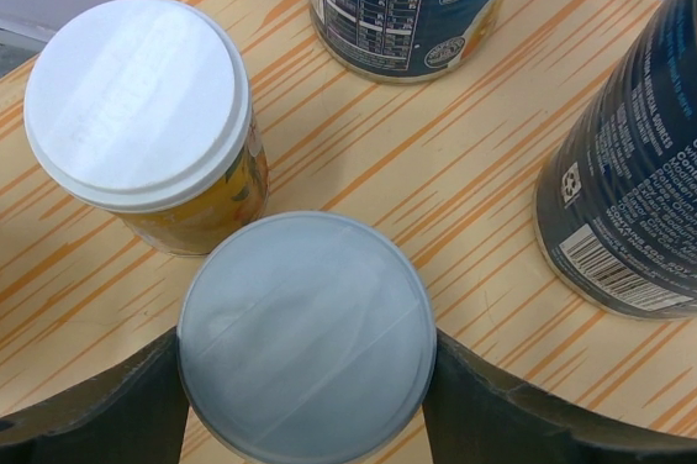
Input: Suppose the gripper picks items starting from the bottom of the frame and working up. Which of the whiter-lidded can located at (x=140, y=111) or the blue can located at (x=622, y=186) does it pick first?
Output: the blue can
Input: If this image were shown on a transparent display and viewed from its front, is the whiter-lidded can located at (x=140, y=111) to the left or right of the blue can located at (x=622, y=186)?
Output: left
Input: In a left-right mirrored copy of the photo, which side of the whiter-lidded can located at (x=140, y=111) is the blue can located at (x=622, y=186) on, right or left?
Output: left
